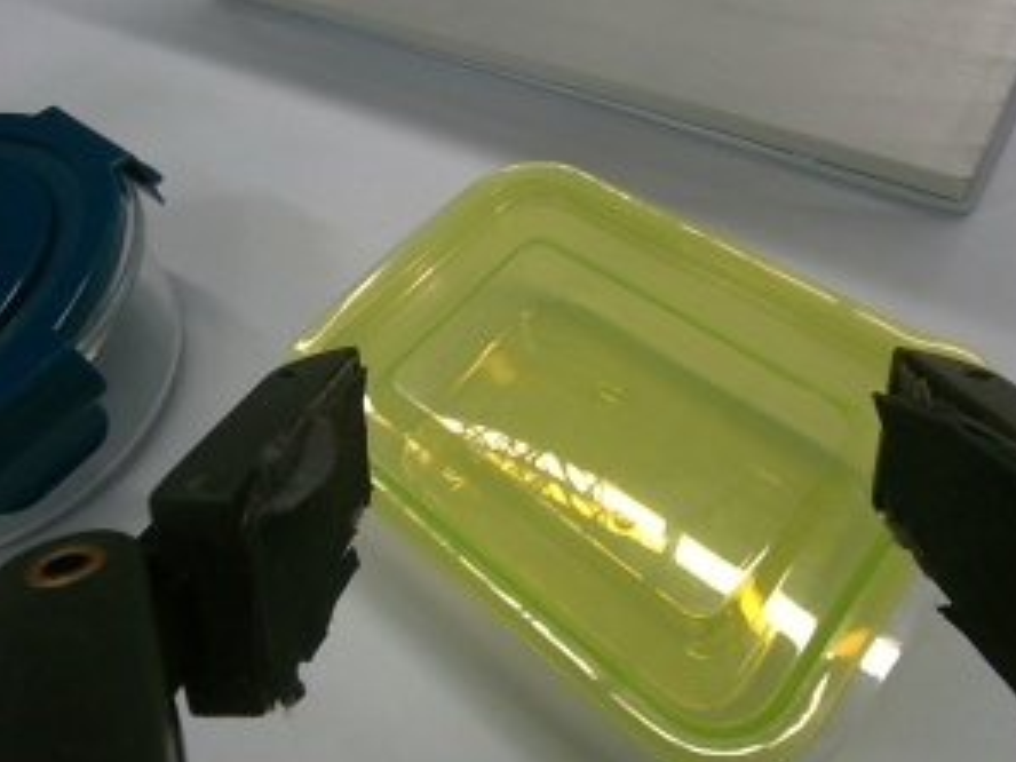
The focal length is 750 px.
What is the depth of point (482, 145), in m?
0.313
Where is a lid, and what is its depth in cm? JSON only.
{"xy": [622, 379], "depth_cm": 22.7}
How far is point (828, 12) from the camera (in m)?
0.306
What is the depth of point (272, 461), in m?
0.074
